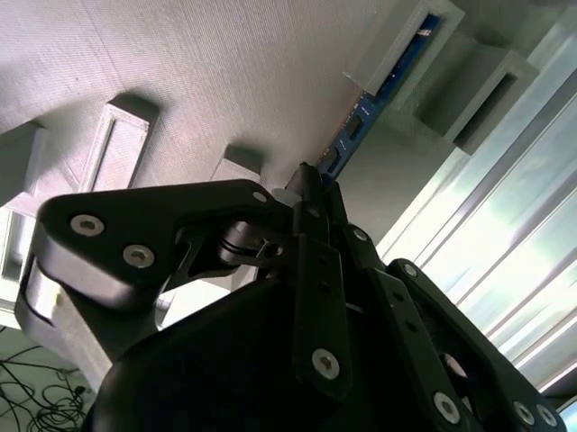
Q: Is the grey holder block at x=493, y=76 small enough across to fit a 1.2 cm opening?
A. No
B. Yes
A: A
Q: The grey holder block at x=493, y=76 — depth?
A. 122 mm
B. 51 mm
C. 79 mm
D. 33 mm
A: A
